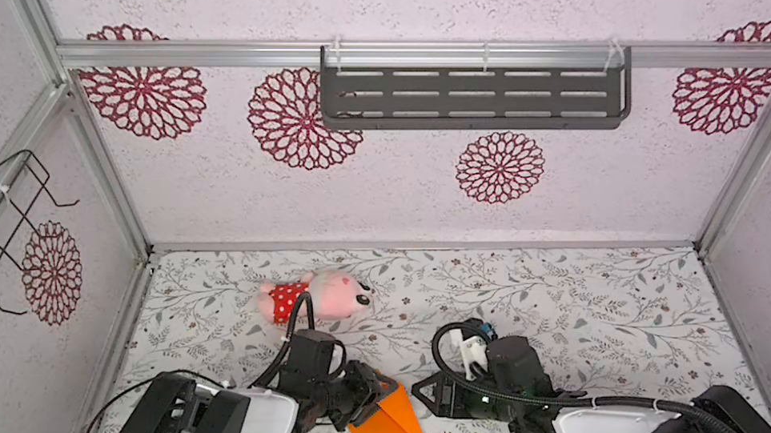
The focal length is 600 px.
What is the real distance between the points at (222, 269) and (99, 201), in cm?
25.6
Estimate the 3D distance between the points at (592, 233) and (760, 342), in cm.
38.1
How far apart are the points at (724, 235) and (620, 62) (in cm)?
49.6
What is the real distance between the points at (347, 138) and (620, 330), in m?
0.618
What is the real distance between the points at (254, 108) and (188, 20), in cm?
17.3
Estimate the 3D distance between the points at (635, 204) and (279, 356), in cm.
81.1
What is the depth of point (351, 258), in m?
1.221
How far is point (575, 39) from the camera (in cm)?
95.0
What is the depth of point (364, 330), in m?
1.107
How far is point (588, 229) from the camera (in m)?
1.268
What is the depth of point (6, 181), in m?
0.806
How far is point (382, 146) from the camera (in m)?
1.111
